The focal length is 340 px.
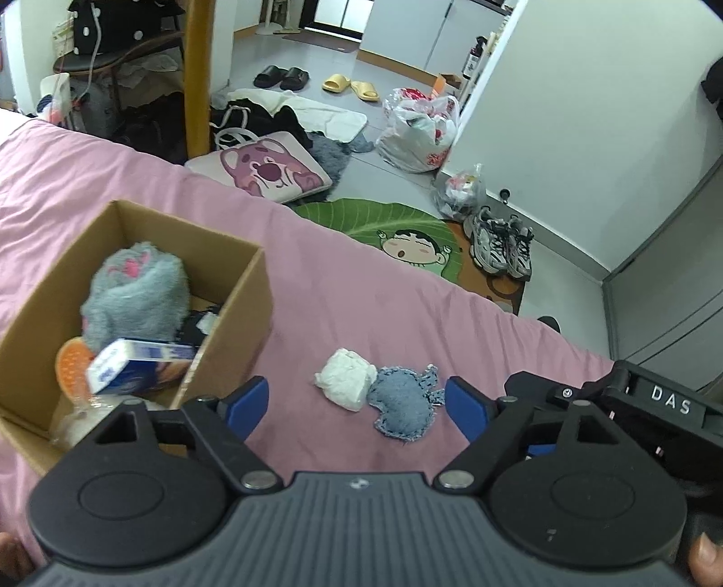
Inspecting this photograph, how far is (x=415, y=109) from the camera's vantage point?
1120 mm

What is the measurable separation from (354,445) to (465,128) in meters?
1.144

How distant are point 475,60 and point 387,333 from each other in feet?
4.383

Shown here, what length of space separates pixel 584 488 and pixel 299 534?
0.181 feet

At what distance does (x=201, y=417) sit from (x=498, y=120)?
1.225m

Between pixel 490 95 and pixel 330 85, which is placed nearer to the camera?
pixel 490 95

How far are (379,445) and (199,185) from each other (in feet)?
1.122

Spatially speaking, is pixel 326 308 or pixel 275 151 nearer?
pixel 326 308

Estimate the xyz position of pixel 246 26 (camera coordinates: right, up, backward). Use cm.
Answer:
(-85.1, 210.2, -182.2)

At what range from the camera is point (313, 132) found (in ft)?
4.063

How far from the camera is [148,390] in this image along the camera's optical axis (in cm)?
21.1

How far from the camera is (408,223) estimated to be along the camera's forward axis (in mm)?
1093

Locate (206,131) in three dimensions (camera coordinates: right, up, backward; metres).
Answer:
(-0.459, 0.516, -0.851)

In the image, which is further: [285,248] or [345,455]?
[285,248]

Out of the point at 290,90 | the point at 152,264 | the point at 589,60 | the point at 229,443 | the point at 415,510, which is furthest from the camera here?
the point at 290,90

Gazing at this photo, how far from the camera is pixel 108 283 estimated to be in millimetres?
203

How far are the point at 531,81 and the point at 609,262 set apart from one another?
86.5 centimetres

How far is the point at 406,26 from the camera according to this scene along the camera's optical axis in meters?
1.643

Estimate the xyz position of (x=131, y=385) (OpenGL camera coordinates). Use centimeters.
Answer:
(-15.3, -5.7, -18.5)

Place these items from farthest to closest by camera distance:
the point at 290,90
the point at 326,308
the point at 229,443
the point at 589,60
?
the point at 290,90
the point at 589,60
the point at 326,308
the point at 229,443

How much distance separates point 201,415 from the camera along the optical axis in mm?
84

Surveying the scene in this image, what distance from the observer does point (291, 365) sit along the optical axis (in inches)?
10.95

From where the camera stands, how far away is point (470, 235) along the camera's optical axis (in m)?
1.106
